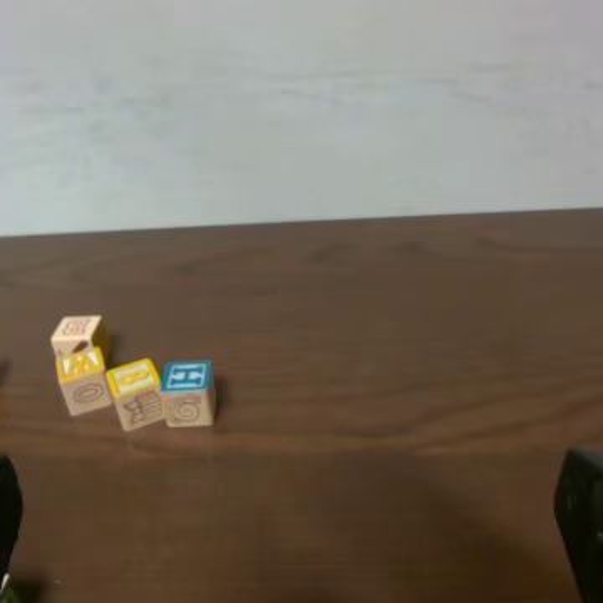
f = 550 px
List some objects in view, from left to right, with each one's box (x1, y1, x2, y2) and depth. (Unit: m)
wooden alphabet block: [52, 315, 109, 358], 0.388 m
wooden alphabet block: [55, 347, 112, 415], 0.350 m
wooden alphabet block: [107, 358, 166, 430], 0.337 m
wooden alphabet block: [162, 360, 214, 427], 0.330 m

